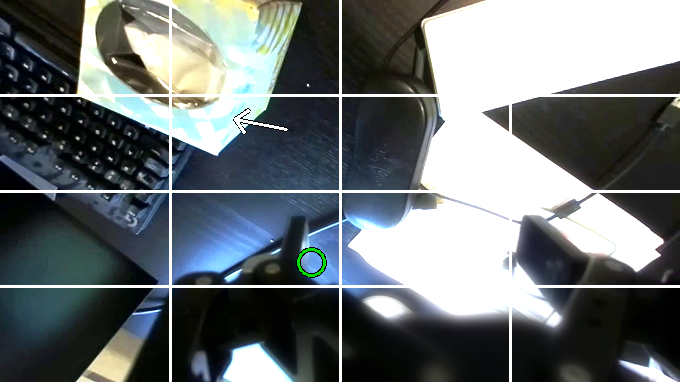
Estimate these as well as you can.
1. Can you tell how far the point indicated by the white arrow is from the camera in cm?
30.5 cm
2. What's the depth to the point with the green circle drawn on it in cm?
51.8 cm
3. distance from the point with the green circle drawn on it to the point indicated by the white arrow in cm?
26.5 cm
